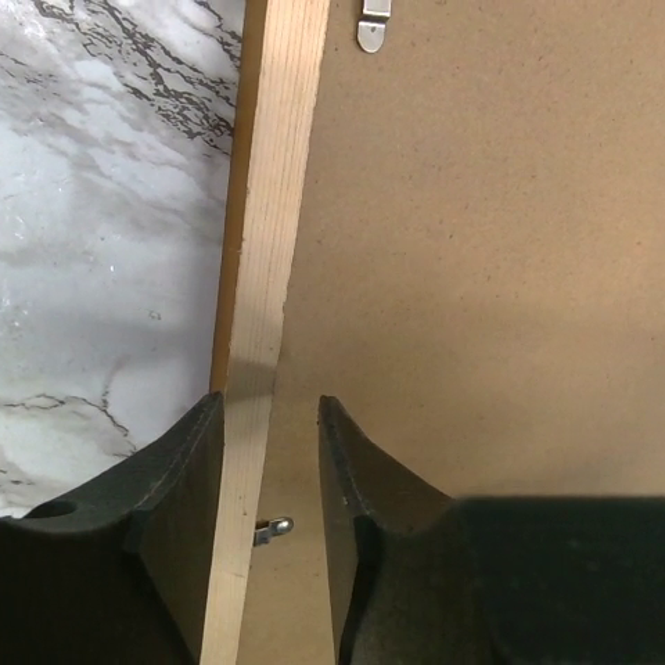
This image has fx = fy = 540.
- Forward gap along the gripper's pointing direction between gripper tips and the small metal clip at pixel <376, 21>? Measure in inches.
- 2.6 inches
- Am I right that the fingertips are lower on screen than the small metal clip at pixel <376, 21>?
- yes
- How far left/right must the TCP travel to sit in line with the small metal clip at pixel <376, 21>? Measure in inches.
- 1.1 inches right
